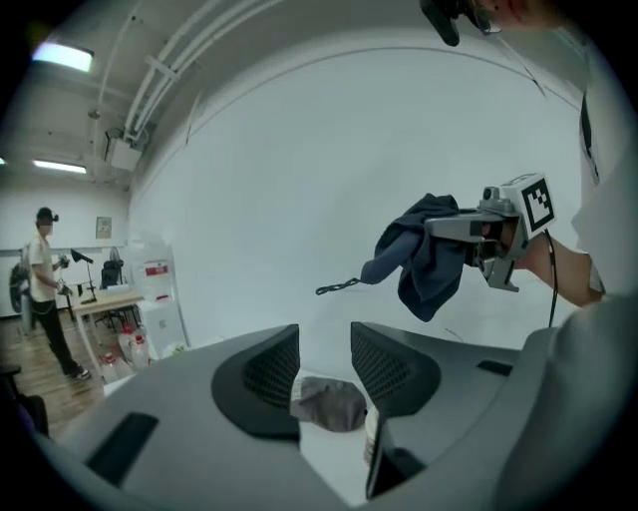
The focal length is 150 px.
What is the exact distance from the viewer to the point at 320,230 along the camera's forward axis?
0.482m

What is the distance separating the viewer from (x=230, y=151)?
0.630 meters

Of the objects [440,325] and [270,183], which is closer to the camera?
[440,325]

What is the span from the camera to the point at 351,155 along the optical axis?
1.430 ft

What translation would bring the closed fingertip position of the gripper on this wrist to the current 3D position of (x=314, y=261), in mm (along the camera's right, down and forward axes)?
(-27, -23, 382)

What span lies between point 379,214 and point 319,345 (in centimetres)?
48.7

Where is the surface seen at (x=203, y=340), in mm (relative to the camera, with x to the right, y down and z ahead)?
(-784, 595, 779)

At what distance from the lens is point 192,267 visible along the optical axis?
76.6cm

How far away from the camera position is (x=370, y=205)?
425 millimetres

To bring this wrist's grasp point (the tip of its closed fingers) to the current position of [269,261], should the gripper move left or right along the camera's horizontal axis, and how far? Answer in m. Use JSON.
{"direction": "left", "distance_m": 0.201}

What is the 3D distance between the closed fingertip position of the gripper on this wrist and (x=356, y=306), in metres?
0.369

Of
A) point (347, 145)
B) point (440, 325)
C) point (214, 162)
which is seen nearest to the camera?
point (440, 325)

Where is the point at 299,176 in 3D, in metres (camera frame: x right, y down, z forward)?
(-0.074, -0.274, 0.501)

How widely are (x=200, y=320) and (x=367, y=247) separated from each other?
1.066 metres

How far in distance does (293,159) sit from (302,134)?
0.112 metres

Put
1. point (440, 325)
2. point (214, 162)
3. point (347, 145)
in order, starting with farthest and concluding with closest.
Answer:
point (214, 162) > point (347, 145) > point (440, 325)

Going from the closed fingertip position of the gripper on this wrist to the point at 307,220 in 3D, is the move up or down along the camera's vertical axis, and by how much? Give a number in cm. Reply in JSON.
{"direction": "up", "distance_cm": 16.3}

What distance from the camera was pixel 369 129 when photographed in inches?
16.09

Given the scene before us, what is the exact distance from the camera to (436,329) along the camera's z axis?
0.354 m

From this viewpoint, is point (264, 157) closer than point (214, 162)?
Yes

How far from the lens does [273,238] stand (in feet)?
1.792

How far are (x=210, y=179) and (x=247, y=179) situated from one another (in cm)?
32.6

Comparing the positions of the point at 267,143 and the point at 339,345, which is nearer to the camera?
the point at 339,345

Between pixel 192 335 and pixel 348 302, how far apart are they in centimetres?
119.1

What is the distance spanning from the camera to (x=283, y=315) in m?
0.541

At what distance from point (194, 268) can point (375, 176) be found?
1.045 meters

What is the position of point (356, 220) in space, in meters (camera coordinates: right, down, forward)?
(0.109, -0.099, 0.440)
